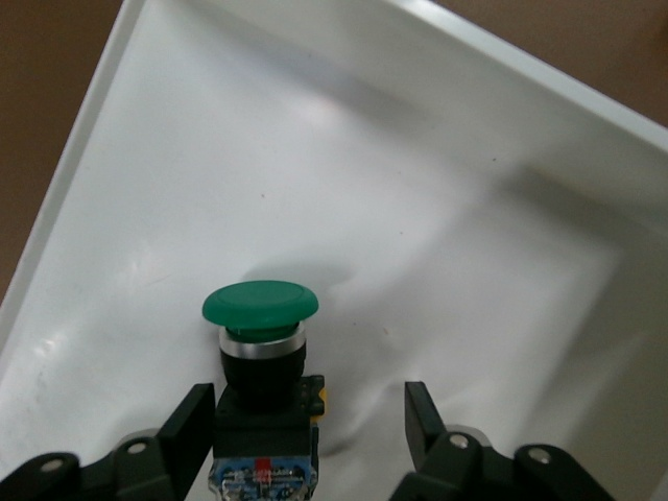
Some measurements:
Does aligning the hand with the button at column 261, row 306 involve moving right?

No

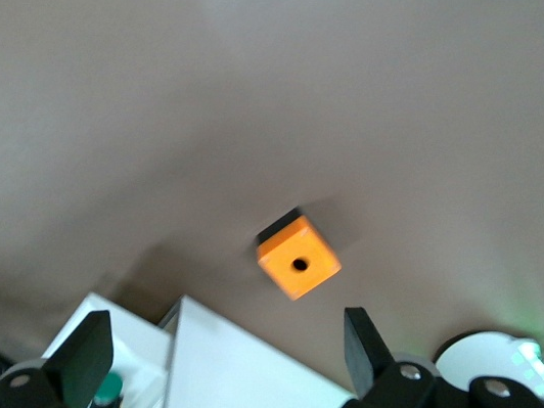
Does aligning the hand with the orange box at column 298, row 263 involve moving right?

Yes

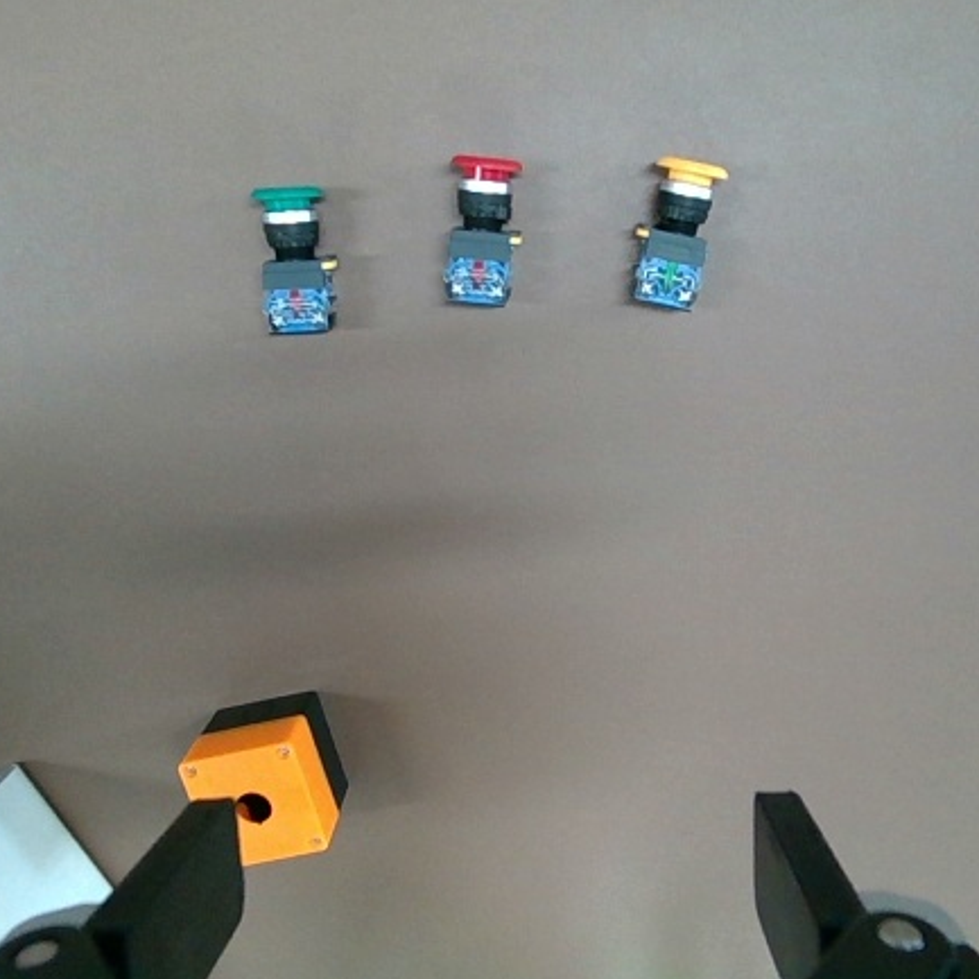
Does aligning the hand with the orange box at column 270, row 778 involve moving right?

No

